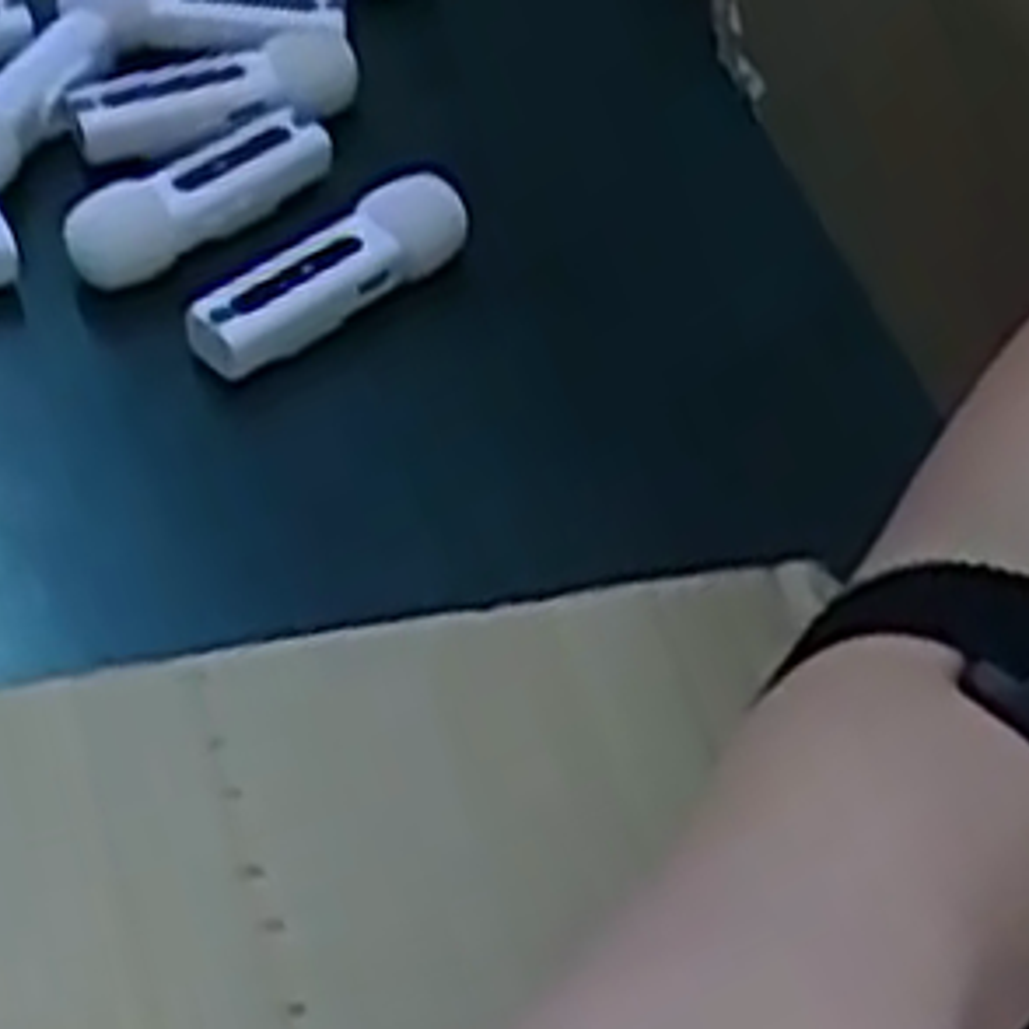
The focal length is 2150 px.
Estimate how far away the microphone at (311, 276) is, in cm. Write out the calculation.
Opposite edges: (194, 354), (462, 197)
True size across the view ≈ 6.2 cm
Apparent size = sqrt((462 - 194)^2 + (354 - 197)^2) = 311 px
Depth = focal length * true size / apparent size = 2150 * 6.2 / 311 = 42.9 cm
